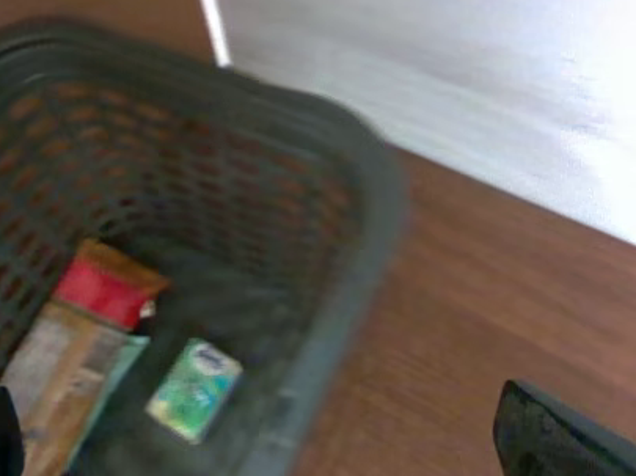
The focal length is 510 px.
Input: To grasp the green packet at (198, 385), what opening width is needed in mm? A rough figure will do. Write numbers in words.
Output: fifty-eight millimetres
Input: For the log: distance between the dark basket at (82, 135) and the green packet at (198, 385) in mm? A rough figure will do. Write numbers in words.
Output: two hundred thirty-nine millimetres
